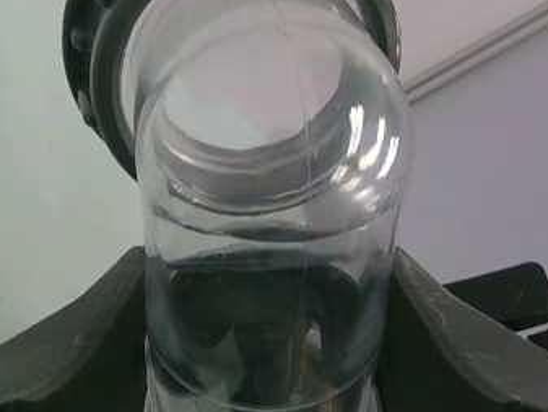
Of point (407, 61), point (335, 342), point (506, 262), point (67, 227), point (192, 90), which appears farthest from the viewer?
point (407, 61)

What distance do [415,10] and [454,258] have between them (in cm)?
34.5

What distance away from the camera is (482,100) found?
0.935 m

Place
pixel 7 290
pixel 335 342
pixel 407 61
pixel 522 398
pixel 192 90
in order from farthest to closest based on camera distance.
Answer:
pixel 407 61, pixel 7 290, pixel 335 342, pixel 192 90, pixel 522 398

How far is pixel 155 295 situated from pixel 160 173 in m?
0.028

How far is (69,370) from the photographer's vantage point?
0.269ft

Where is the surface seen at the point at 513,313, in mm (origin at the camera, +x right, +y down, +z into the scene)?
(87, 39, 232)

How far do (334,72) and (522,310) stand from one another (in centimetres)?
16.5

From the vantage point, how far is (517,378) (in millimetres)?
77

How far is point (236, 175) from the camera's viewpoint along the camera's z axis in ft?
0.326

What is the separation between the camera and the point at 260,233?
10.3 cm

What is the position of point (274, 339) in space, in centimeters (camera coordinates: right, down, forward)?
(0.0, 2.4, 11.5)

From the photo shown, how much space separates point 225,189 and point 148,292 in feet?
0.117

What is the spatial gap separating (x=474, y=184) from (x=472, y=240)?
82 mm

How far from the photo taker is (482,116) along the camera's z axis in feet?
3.051

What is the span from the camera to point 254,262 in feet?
0.348

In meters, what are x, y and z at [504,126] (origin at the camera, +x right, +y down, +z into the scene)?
(0.334, -0.115, 0.909)

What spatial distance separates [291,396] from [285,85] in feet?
0.195

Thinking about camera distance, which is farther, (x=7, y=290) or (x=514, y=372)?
(x=7, y=290)

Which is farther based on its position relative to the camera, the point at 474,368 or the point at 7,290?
the point at 7,290

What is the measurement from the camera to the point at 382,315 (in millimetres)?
128

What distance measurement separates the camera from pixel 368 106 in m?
0.104

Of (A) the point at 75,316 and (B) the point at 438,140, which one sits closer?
(A) the point at 75,316
